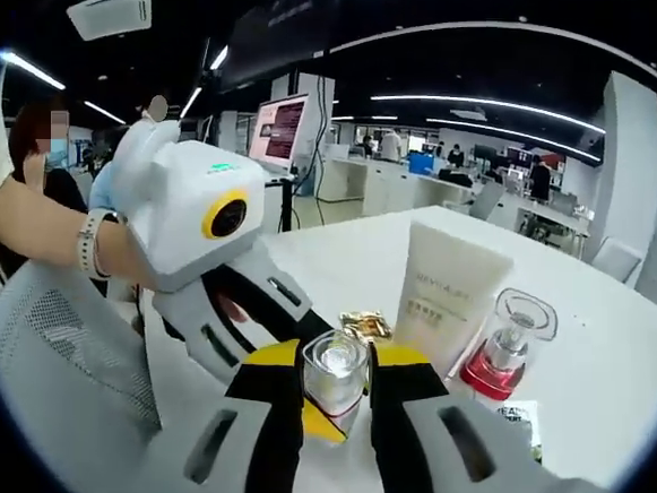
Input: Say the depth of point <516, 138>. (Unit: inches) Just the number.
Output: 133.5
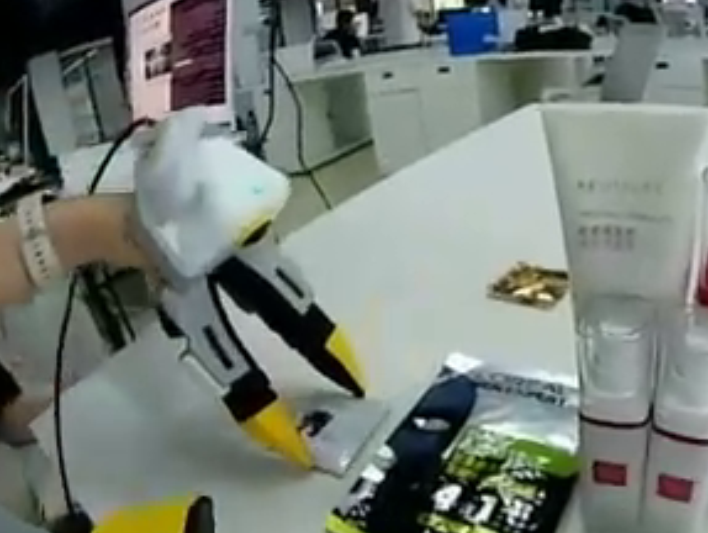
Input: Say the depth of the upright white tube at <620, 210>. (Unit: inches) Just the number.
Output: 6.5
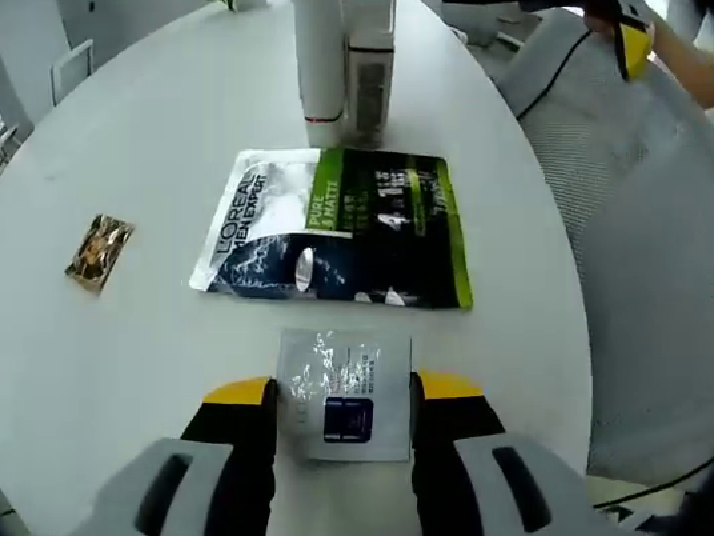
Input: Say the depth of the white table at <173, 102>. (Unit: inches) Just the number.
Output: 9.7
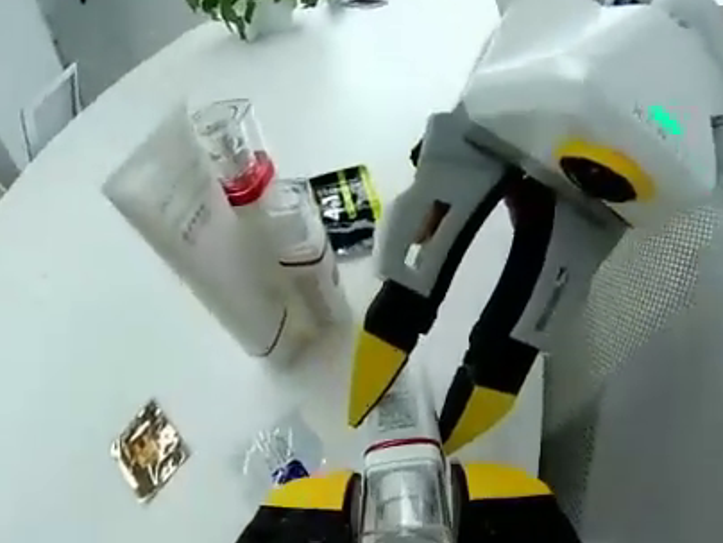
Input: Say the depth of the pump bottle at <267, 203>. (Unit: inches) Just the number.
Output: 7.7
